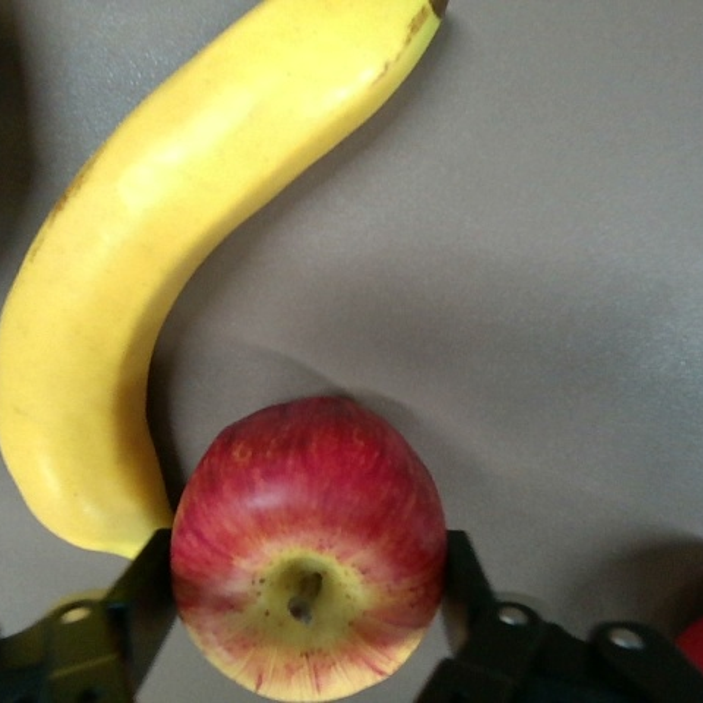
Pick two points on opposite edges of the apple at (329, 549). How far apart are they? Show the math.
True size ≈ 6.6 cm
Edges: (172, 549), (445, 549)
Apparent size = 445 - 172 = 273 px
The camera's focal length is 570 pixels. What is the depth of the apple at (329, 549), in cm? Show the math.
Depth = focal length × true size / apparent size = 570 × 6.6 / 273 = 13.8 cm
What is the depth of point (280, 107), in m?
0.129
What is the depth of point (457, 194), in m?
0.166
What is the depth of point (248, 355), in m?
0.181
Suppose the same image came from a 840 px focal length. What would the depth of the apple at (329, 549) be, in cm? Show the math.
Depth = focal length × true size / apparent size = 840 × 6.6 / 273 = 20.3 cm
